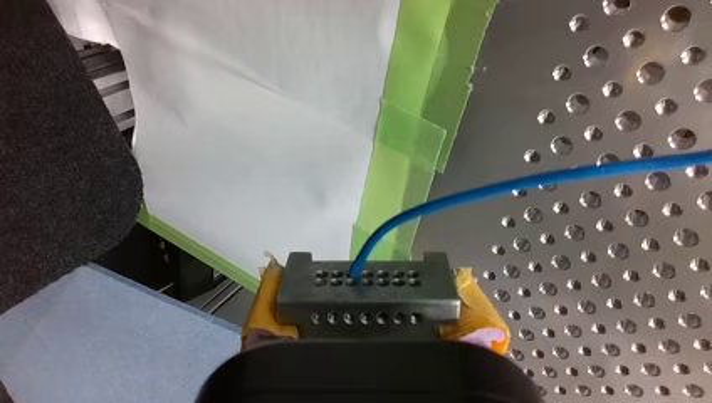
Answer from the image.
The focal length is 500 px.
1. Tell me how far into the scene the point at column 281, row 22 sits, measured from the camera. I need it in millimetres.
281
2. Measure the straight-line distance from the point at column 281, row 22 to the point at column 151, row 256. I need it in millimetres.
702
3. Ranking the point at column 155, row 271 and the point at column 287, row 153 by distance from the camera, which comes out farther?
point at column 155, row 271
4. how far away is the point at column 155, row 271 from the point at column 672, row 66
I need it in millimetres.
874
